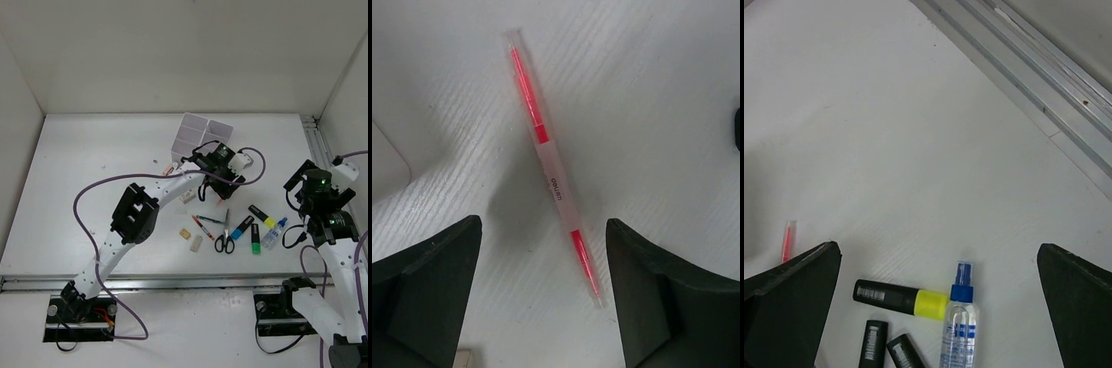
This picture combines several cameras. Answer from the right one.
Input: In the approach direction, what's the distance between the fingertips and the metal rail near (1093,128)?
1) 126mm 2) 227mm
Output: 2
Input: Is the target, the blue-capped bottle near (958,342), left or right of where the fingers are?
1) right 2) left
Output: 1
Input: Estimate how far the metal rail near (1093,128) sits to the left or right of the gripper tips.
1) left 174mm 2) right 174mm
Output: 2
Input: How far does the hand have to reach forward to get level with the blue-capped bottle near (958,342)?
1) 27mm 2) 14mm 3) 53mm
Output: 1
